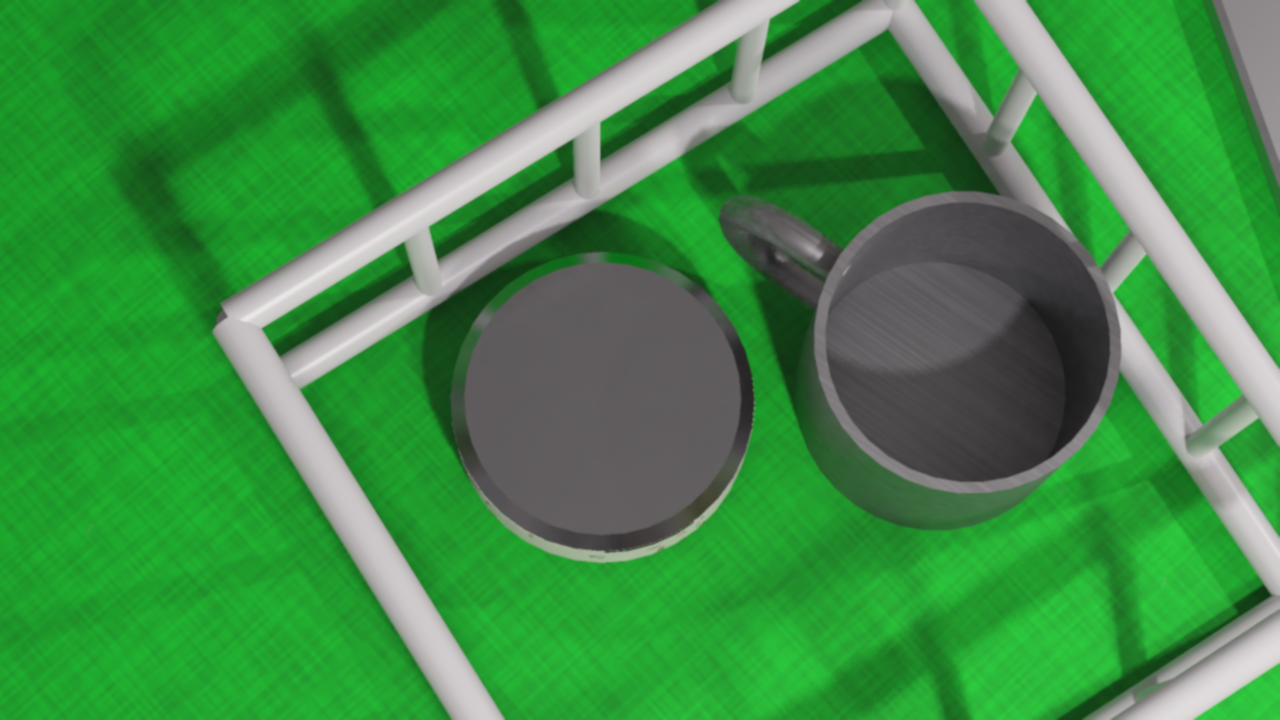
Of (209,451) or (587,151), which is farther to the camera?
(209,451)

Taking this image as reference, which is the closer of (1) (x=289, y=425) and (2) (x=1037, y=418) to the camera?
(1) (x=289, y=425)

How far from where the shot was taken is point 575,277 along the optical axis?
77.8 centimetres

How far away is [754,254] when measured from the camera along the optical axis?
0.787 meters

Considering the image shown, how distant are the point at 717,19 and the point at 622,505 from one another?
13.8 cm

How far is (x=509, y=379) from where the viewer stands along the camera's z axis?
772 mm

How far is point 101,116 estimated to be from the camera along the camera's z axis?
821 mm

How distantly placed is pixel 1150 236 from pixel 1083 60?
0.128 m

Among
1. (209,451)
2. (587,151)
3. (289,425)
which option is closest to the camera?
(289,425)

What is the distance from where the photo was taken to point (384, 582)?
0.694m

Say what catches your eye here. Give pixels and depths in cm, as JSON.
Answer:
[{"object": "mug", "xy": [940, 350], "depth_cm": 80.8}]

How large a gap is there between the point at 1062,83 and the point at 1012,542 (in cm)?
14.8

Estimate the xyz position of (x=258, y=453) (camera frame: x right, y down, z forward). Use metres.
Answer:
(-0.110, 0.027, 0.803)

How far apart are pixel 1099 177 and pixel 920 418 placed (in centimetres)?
11.2

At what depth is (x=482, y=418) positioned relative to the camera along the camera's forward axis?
77.0 cm

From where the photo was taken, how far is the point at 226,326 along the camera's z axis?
70.6cm

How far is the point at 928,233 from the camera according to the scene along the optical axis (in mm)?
775

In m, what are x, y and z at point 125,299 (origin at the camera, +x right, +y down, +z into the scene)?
(-0.150, -0.018, 0.811)
